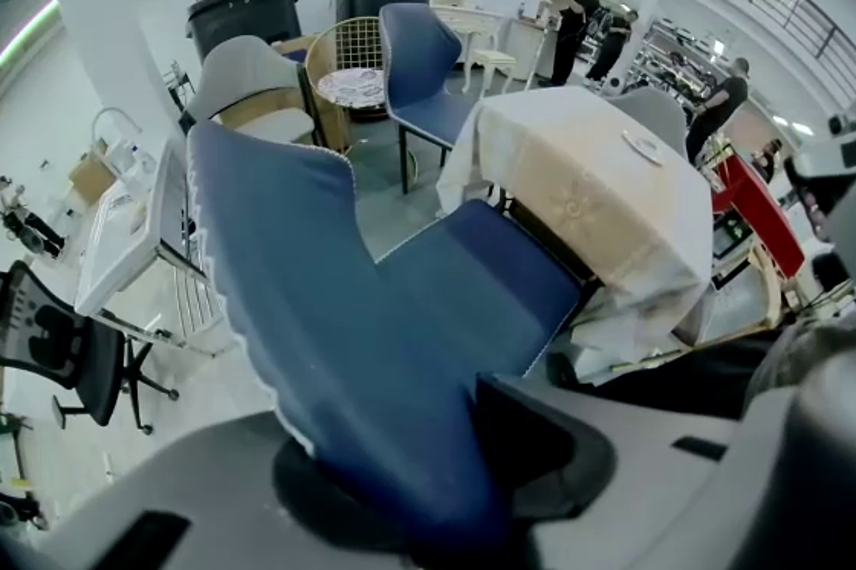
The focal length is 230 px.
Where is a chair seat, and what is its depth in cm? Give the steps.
Location: (494, 294)
Edge pixels: (436, 223), (538, 353)
Size in pixels = √((538 − 436)² + (353 − 223)²) = 165 px
Real size ≈ 37.4 cm
Depth = focal length × real size ÷ size in pixels = 230 × 37.4 ÷ 165 = 52.1 cm
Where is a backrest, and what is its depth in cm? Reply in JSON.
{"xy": [411, 66], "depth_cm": 70.4}
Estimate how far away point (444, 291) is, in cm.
47.7
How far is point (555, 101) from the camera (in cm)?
54.3
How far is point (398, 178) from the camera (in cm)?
122.9
